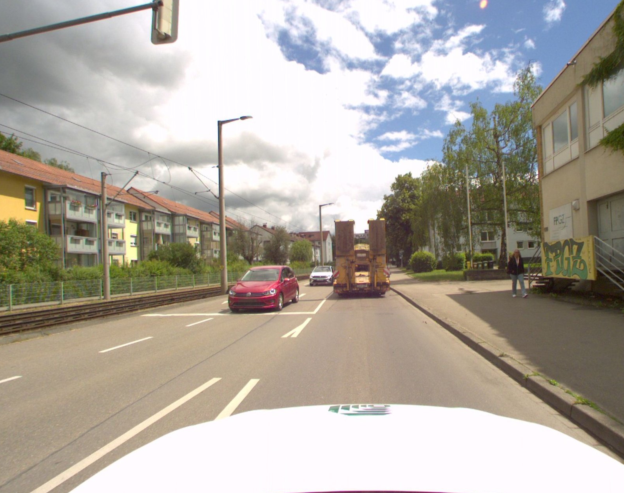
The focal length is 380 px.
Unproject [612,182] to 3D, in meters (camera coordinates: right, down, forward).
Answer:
(9.20, -1.93, 10.71)

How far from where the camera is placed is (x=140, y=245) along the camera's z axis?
44840mm

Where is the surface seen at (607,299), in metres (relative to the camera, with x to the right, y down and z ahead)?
(8.57, 1.50, 10.04)

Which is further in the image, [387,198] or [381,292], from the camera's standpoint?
[387,198]

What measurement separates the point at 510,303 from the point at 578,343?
590 cm

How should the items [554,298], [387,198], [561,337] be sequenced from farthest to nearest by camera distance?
1. [387,198]
2. [554,298]
3. [561,337]

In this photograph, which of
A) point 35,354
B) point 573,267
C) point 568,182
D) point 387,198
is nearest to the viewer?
point 35,354

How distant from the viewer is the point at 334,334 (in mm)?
8576

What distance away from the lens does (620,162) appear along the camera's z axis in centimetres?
1031

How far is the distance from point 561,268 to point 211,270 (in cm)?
3438

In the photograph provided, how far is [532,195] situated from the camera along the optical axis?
83.5ft

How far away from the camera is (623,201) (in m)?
10.6

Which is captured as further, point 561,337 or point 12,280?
point 12,280

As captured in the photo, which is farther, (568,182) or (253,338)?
(568,182)

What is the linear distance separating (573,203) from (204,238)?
50.0 metres

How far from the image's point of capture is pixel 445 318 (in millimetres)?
9745

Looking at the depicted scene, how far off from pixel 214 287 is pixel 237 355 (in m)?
29.9

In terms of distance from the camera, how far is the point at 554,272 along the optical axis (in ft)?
37.6

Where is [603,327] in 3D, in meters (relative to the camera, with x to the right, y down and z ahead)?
(5.63, 1.54, 6.69)

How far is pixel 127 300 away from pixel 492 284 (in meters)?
21.4

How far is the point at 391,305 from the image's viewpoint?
1409cm

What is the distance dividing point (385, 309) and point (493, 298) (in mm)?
4019

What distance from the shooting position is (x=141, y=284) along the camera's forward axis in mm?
29237
